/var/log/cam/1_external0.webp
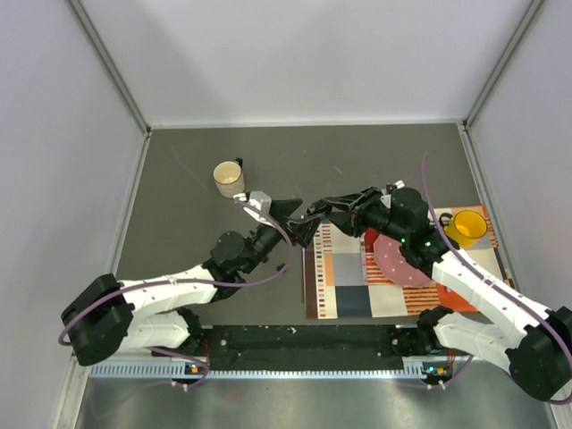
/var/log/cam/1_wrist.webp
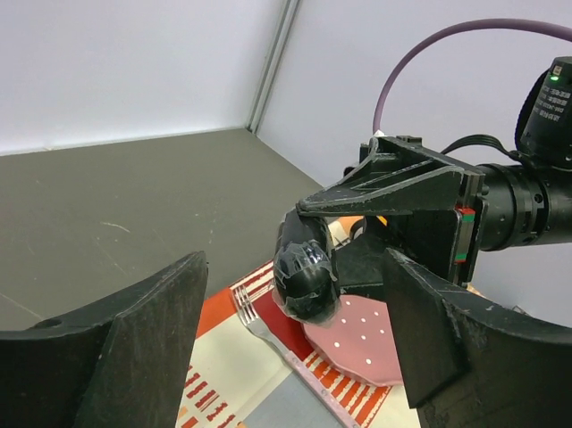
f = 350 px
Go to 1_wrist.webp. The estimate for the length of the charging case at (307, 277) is 4.8 centimeters.
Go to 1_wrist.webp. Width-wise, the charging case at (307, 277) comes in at 2.4 centimeters.
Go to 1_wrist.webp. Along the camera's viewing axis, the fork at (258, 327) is 42.5 centimeters out.
